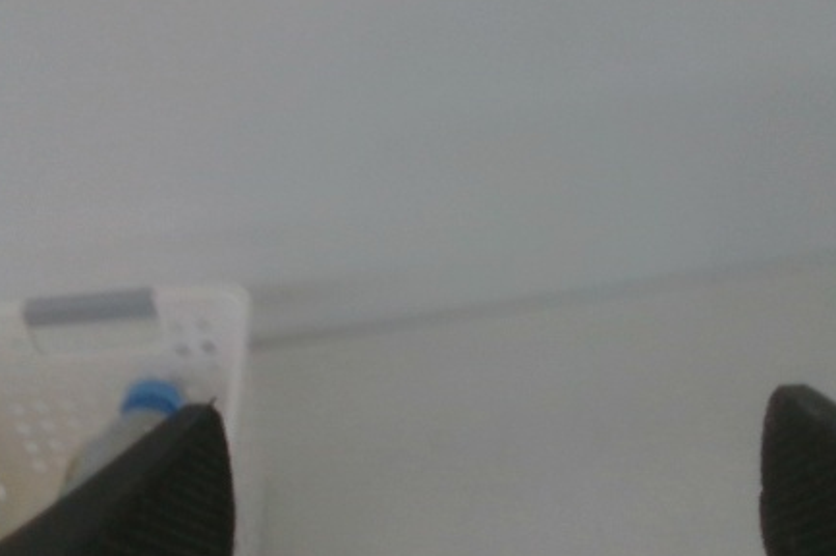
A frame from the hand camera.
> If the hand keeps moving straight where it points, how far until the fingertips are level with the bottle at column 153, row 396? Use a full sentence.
The approach depth from the fingertips to the bottle at column 153, row 396 is about 0.334 m.
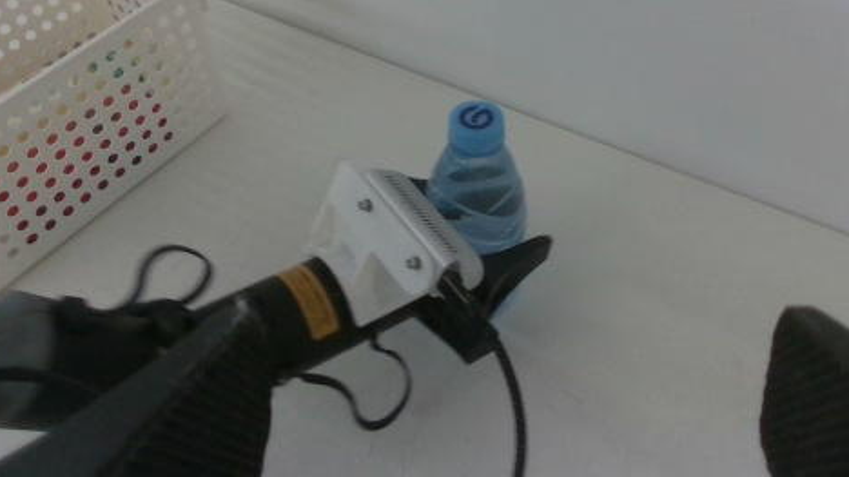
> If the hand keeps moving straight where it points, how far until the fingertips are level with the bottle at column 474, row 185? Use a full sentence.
The approach depth from the fingertips to the bottle at column 474, row 185 is about 0.329 m.
